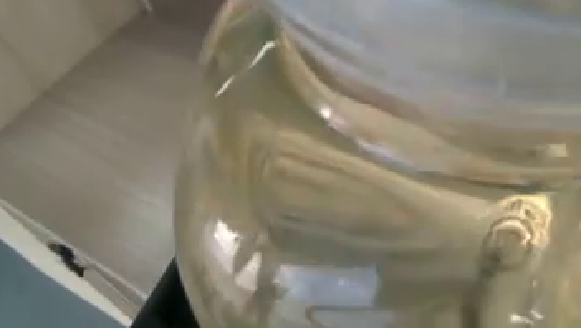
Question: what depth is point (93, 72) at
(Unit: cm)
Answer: 79.0 cm

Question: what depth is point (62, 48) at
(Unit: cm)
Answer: 75.9 cm

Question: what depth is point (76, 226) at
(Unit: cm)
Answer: 60.2 cm

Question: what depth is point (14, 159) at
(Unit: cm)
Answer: 70.1 cm

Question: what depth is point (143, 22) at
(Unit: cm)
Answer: 82.2 cm

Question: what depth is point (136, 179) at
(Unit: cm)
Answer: 62.8 cm

